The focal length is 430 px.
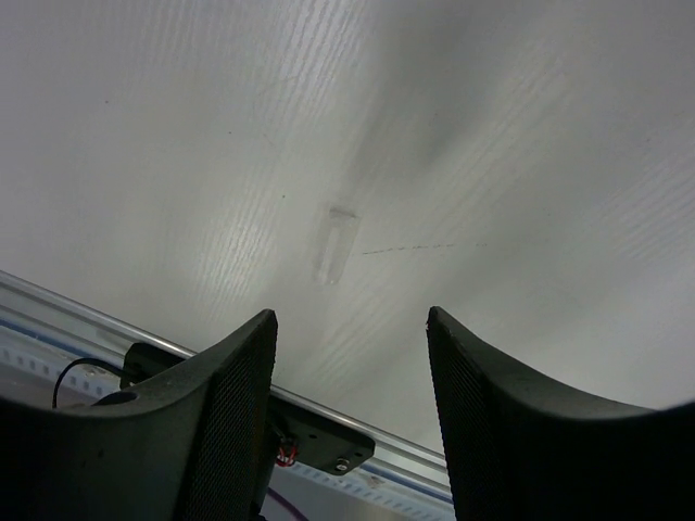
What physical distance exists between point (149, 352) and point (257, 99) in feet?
0.691

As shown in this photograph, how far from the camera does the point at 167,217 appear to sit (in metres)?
0.219

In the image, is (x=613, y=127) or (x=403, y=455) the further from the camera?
(x=403, y=455)

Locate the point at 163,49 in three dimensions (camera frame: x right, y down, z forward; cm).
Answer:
(-7.3, -8.2, 16.1)

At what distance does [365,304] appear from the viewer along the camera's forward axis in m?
0.237

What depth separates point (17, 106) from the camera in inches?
7.50

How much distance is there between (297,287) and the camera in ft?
0.779

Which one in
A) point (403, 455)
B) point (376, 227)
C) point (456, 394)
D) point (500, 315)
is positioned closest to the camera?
point (456, 394)

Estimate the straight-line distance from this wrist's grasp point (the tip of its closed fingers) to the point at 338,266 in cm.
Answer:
7.4

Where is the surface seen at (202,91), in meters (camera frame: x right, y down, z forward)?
(-0.061, -0.069, 0.170)

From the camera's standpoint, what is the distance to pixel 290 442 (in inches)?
13.46

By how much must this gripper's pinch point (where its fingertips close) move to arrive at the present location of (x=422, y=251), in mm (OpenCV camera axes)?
(35, -24, 56)

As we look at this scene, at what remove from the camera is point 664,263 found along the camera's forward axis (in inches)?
7.31

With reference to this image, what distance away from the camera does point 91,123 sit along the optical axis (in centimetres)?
18.9

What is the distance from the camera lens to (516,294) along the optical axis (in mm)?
213

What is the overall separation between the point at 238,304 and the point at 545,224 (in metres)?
0.174

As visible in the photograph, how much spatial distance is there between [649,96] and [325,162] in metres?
0.120

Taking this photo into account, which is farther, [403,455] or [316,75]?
[403,455]

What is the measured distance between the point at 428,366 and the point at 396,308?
5.4 centimetres

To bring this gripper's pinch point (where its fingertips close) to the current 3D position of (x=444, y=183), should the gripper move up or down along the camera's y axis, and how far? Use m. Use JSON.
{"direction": "up", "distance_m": 0.052}

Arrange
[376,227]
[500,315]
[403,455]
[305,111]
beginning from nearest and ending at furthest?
1. [305,111]
2. [376,227]
3. [500,315]
4. [403,455]

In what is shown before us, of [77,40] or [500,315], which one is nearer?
[77,40]

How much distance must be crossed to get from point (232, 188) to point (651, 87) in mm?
169

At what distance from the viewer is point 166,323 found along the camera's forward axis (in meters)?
0.284

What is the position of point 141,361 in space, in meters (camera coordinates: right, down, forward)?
(-0.150, 0.071, 0.300)

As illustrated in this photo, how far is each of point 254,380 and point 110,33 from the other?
0.145 meters

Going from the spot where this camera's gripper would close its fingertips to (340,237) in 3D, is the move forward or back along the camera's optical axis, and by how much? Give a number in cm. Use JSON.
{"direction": "forward", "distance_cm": 5.9}
